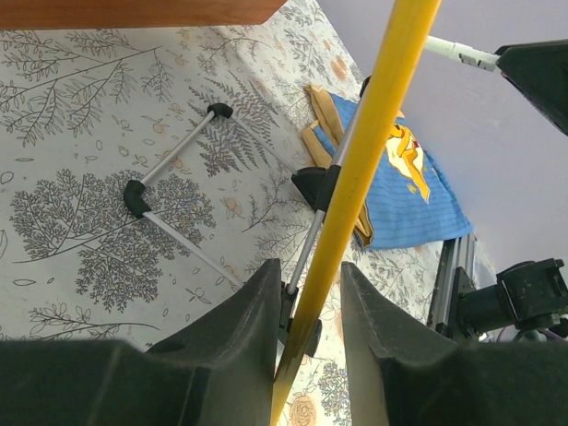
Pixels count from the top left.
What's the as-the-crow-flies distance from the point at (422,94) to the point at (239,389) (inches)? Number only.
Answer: 31.9
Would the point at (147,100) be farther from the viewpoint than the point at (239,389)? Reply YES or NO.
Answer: YES
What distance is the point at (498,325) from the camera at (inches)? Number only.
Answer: 21.0
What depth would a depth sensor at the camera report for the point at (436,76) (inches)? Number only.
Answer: 29.6
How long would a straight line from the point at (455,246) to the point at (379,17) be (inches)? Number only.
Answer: 18.1
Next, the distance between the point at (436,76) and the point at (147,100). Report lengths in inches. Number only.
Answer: 24.5
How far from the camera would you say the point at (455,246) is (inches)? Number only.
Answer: 27.4
